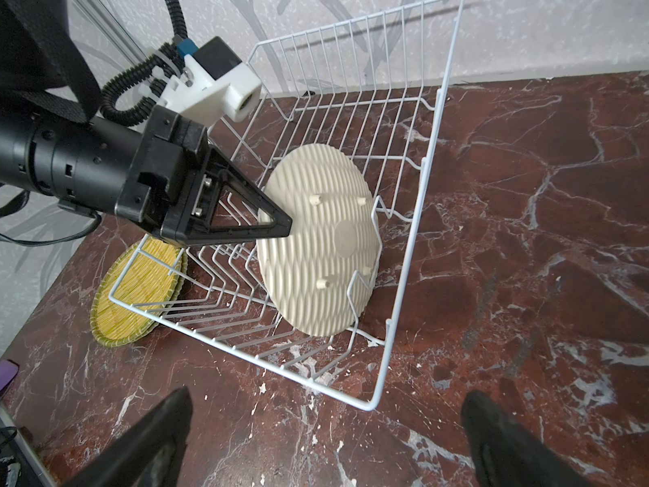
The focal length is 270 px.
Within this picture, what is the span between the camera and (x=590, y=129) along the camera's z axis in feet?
1.08

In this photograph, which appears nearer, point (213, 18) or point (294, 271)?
point (294, 271)

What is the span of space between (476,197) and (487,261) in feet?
0.27

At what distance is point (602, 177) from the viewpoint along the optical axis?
11.87 inches

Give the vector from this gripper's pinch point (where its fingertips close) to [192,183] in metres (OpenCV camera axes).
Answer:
(-0.088, -0.088, 0.087)

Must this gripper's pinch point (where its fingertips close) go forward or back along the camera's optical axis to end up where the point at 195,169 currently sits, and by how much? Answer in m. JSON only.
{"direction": "forward", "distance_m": 0.089}

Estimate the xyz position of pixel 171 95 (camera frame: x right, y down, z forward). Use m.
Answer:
(-0.111, -0.100, 0.200)

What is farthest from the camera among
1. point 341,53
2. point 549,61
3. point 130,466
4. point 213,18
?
point 213,18

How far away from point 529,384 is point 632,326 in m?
0.10

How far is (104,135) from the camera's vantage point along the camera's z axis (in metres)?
0.17

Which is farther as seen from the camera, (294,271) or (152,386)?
(152,386)

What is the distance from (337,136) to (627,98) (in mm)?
372

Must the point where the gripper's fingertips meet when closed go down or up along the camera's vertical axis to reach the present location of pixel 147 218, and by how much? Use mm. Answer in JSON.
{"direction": "up", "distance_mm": 65}

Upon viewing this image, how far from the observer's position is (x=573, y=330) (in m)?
0.25

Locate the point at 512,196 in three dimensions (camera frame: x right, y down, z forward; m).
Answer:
(0.225, -0.052, 0.327)

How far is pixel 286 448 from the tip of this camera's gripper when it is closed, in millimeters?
254

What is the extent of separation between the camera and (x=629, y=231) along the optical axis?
0.889 feet

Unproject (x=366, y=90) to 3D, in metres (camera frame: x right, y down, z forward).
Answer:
(0.082, -0.277, 0.534)

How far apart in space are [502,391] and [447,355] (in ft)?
0.17

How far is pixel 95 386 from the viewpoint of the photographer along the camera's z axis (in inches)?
16.77

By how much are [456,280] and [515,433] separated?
25.6 centimetres

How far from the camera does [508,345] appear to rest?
0.27 metres

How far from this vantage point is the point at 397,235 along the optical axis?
356mm

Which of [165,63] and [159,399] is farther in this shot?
[159,399]

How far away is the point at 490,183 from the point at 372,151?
17.4cm

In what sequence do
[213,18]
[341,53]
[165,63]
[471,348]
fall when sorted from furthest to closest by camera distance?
[213,18] > [341,53] > [471,348] > [165,63]

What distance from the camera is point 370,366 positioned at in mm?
299
